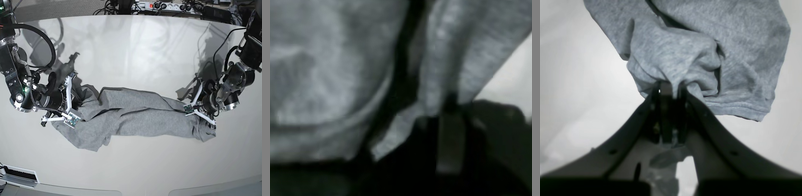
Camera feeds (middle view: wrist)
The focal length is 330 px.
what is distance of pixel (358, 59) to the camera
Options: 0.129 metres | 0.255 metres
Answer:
0.129 metres
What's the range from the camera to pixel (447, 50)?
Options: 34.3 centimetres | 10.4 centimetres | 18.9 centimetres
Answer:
10.4 centimetres
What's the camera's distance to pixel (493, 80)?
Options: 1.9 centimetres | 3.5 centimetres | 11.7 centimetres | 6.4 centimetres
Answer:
11.7 centimetres
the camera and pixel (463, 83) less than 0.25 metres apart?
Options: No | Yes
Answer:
Yes
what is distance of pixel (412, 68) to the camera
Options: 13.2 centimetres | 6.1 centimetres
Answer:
13.2 centimetres
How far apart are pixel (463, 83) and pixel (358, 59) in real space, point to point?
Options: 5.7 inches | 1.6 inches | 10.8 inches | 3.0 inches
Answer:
1.6 inches
